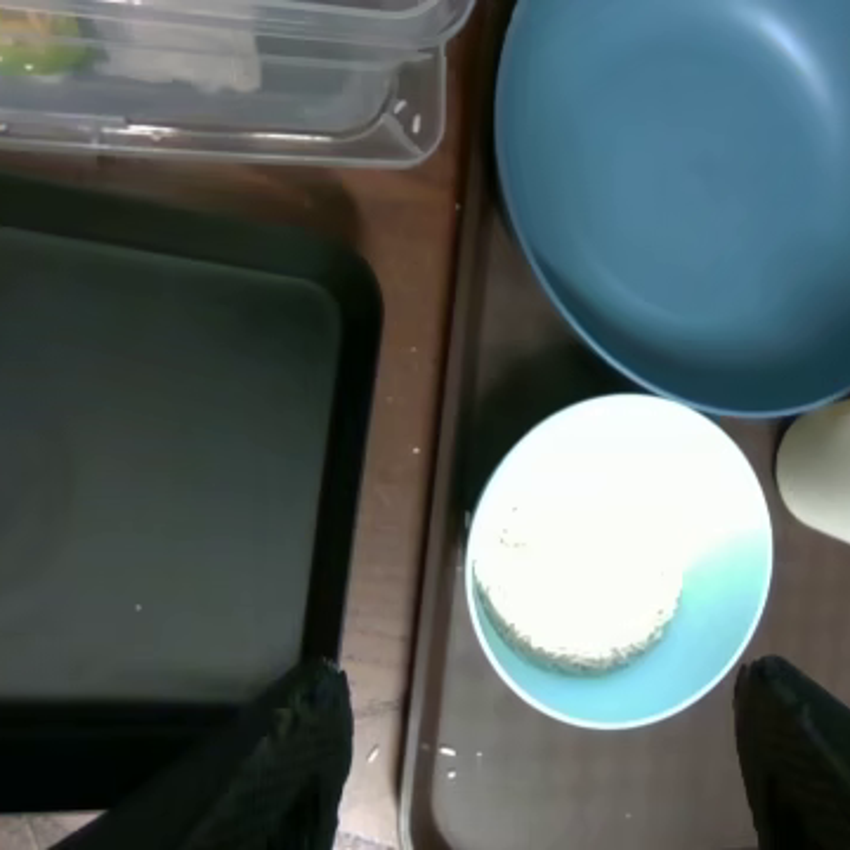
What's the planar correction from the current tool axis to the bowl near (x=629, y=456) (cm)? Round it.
right: 4cm, then down: 7cm

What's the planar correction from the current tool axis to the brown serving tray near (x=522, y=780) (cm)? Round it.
left: 1cm, then down: 19cm

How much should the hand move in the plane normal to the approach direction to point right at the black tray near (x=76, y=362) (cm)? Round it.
left: 15cm, then down: 2cm

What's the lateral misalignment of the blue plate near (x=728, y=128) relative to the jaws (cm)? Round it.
right: 8cm

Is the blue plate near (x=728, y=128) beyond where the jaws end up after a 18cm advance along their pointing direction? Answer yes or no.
yes

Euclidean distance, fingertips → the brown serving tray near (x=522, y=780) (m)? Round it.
0.24m

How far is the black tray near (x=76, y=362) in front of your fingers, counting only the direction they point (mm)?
169mm

